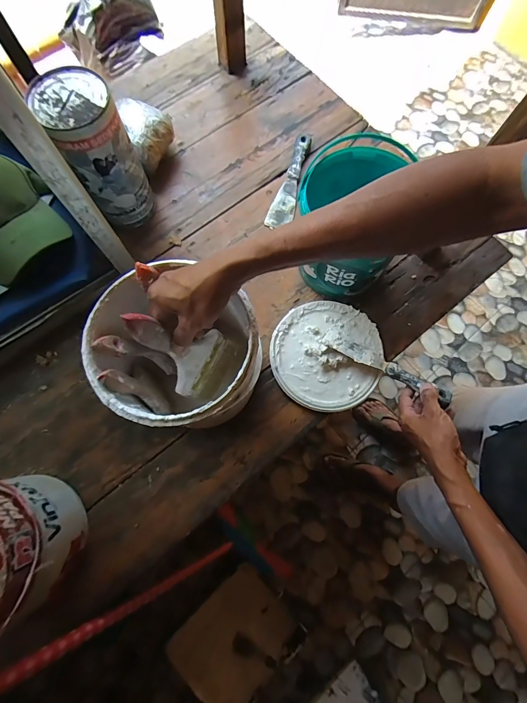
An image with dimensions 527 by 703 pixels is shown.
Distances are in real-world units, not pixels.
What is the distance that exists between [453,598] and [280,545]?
611mm

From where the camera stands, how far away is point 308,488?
1.185 m

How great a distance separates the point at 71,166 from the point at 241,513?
3.366ft

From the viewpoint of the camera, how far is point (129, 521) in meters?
0.473

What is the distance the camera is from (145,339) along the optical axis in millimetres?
337

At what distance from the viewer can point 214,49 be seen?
2.329 ft

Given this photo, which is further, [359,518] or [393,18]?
[393,18]

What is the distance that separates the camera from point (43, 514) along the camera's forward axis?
0.396m

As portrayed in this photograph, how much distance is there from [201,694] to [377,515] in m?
0.771

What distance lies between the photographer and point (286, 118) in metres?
0.664

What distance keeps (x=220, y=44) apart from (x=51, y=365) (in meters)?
0.706

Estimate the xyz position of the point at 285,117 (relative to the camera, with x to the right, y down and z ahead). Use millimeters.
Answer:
(45, -478, 664)

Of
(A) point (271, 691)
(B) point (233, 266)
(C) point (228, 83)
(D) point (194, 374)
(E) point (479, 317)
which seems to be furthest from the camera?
(E) point (479, 317)

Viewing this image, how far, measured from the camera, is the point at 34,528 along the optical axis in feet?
1.214

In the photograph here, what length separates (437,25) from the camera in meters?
1.805

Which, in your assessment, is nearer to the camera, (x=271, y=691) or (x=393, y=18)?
(x=271, y=691)

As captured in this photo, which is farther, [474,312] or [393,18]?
[393,18]

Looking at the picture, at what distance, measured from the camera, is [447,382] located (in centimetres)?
130.5

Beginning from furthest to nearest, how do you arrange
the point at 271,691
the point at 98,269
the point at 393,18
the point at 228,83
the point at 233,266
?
the point at 393,18 → the point at 271,691 → the point at 228,83 → the point at 98,269 → the point at 233,266

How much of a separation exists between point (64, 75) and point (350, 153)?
0.392 m

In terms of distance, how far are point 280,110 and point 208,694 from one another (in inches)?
62.88

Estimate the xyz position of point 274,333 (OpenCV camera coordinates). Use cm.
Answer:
(1.8, -2.9, 53.9)

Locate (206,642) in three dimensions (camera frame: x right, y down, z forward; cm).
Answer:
(-18.0, 92.0, 102.7)
